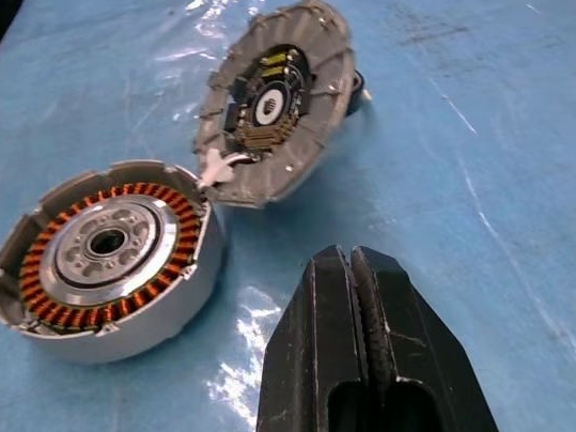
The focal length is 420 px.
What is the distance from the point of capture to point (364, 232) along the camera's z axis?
20.4 cm

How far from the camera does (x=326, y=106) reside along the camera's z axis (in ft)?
0.497

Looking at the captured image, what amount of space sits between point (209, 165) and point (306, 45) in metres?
0.065

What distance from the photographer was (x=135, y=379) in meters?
0.170

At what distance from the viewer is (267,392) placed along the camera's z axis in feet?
0.211

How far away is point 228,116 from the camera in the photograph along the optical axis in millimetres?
194

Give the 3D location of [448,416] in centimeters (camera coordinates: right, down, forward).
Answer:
(2.2, 2.7, 5.7)

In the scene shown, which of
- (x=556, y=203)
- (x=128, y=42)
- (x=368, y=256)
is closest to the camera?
(x=368, y=256)

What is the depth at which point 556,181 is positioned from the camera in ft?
0.687

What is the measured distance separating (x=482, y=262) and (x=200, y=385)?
0.429ft

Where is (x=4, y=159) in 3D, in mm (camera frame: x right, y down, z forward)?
(-189, -37, 282)

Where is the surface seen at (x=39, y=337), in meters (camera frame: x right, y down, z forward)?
(-0.090, 0.044, 0.153)

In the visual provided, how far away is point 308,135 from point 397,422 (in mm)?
110

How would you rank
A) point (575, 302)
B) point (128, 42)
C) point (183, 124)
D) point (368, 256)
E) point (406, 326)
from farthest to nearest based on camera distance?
1. point (128, 42)
2. point (183, 124)
3. point (575, 302)
4. point (368, 256)
5. point (406, 326)

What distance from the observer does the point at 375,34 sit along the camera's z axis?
32.4cm

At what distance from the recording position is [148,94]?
0.310 meters

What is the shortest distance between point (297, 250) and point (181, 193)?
6.2cm

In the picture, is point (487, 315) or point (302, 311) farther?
point (487, 315)

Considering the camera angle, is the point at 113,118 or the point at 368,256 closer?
the point at 368,256

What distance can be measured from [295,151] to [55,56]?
0.319 meters

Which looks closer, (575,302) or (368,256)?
(368,256)

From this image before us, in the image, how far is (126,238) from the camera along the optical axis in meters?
0.182

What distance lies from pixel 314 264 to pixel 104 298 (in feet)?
0.362
